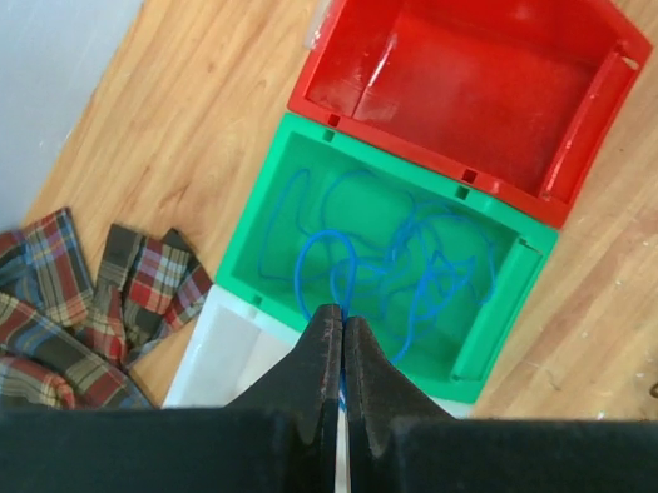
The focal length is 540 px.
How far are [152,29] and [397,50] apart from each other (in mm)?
227

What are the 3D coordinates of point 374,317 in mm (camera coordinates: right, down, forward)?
(33, 51, 392)

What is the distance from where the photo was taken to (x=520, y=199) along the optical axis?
300 mm

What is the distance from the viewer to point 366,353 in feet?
0.358

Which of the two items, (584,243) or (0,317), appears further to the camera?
(0,317)

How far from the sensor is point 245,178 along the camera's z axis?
44.1 centimetres

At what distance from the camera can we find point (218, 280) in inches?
13.87

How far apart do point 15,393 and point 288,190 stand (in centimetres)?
30.4

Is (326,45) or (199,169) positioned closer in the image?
(326,45)

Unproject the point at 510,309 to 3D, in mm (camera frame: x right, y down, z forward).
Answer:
(112, 39, 328)

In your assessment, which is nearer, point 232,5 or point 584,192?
point 584,192

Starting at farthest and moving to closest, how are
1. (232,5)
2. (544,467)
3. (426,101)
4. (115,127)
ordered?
(115,127)
(232,5)
(426,101)
(544,467)

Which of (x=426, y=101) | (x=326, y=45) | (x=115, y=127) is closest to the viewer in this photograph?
(x=326, y=45)

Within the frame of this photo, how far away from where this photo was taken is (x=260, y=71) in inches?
17.27

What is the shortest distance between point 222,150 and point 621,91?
293mm

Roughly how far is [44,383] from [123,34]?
0.310 meters

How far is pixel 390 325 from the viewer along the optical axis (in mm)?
389

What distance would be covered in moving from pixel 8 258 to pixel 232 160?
249 millimetres

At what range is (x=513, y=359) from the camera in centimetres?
35.9

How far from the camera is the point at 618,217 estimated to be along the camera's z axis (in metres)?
0.338

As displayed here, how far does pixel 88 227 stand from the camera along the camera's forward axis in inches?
19.69

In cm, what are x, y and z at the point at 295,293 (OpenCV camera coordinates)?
(-2.3, 3.3, 37.5)

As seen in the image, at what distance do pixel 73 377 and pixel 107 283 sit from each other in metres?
0.082
